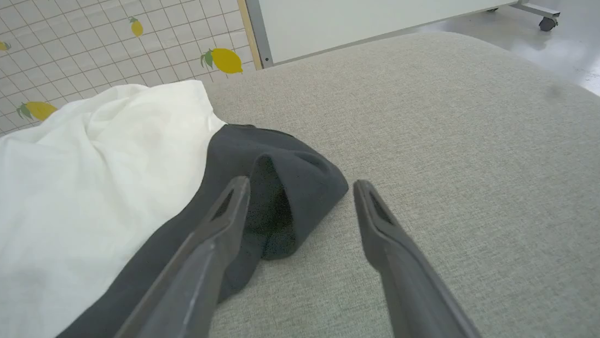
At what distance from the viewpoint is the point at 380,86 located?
0.298 m

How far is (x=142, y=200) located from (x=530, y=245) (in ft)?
0.876

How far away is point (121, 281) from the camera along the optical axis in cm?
16.1

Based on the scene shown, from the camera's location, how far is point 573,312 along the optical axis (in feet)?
0.457

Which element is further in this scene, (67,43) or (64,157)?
(67,43)

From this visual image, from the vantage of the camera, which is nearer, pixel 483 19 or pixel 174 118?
pixel 174 118

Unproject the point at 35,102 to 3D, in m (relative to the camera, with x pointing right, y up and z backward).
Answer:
(-0.804, 0.203, -0.758)

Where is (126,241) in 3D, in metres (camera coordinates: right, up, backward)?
(-0.120, -0.050, -0.182)

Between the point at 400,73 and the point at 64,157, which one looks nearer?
the point at 64,157

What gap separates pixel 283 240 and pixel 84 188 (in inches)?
6.90

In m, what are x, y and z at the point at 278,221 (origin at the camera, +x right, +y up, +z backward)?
(-0.015, -0.035, -0.182)

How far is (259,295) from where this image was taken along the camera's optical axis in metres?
0.153

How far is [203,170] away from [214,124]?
5.6 centimetres

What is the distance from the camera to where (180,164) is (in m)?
0.227

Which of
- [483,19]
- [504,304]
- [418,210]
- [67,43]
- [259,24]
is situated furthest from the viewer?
[483,19]

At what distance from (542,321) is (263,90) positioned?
1.006 ft

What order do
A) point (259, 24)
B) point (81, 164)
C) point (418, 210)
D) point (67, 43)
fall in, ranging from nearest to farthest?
point (418, 210) → point (81, 164) → point (67, 43) → point (259, 24)

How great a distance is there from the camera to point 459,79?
30.2 cm

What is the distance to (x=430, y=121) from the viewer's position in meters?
0.252

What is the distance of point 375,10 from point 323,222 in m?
1.087

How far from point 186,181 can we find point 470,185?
21.8 cm

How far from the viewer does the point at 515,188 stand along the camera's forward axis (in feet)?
0.643

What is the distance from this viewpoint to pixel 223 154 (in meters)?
0.214
